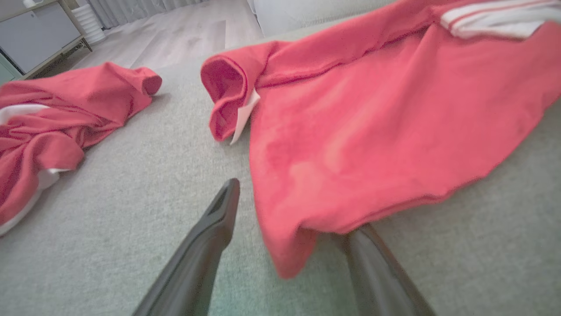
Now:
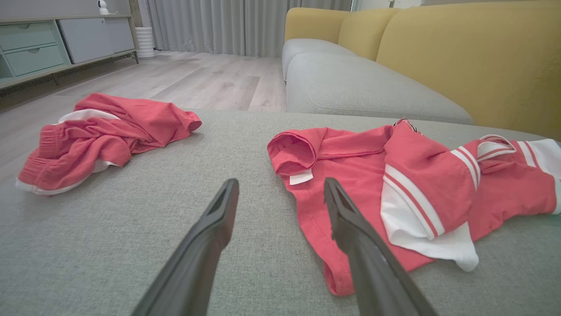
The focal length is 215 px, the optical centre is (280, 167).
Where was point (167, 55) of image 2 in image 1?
[119, 31]
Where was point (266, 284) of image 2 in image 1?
[327, 286]
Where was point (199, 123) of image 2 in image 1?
[157, 79]
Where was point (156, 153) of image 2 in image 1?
[115, 138]
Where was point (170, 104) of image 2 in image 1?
[107, 65]
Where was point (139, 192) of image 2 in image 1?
[103, 198]
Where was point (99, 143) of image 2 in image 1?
[30, 149]
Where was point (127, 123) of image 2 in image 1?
[60, 109]
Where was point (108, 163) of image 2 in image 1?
[53, 171]
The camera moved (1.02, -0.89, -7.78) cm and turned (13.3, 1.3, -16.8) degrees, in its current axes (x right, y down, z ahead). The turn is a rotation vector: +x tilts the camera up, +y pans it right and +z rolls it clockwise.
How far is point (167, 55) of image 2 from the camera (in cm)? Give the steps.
Same point in image 1: (119, 31)
Lens distortion: too large to triangulate
Depth: about 300.2 cm
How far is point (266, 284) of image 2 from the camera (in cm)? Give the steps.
Same point in image 1: (327, 286)
Lens distortion: small
Without the rotation = (327, 286) rotated by (-13.3, -1.3, 16.8) degrees = (279, 371)
Shift in y = 371 - 284 = 87 px
Pixels from centre = 371 - 167 = 204 px
Depth = (focal length * move down - pixels from centre * move ahead) / shift = (215 * (-0.89) - 204 * (-7.78)) / 87 = (-191.35 - (-1587.12)) / 87 = 1395.77 / 87 = 16.0 cm
